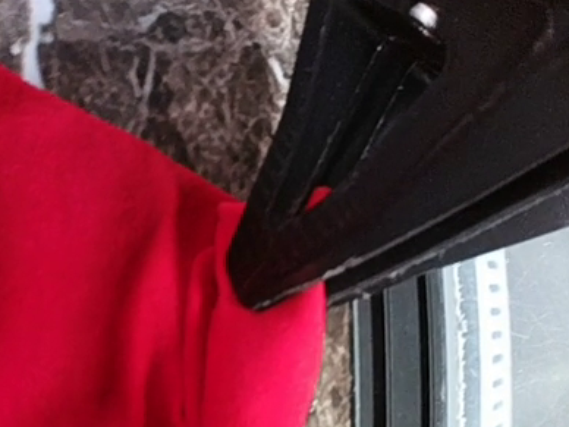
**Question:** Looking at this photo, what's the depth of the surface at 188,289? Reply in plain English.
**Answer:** The distance from the camera to the surface at 188,289 is 101 mm.

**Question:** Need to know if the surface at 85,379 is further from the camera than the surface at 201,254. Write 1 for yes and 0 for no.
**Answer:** 0

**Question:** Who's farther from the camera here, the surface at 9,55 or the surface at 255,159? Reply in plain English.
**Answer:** As for the surface at 9,55 and the surface at 255,159, the farther away is the surface at 255,159.

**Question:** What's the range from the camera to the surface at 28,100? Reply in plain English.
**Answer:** The distance between the lens and the surface at 28,100 is 82 mm.

